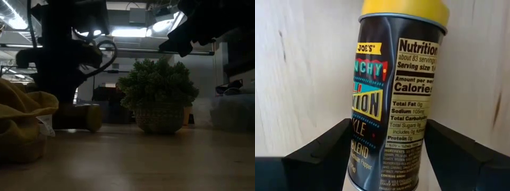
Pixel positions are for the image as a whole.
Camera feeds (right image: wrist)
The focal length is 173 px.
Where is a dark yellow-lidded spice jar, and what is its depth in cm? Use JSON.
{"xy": [395, 101], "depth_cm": 8.1}
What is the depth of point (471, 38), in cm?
12.2
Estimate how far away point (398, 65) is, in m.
0.078
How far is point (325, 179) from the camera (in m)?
0.063
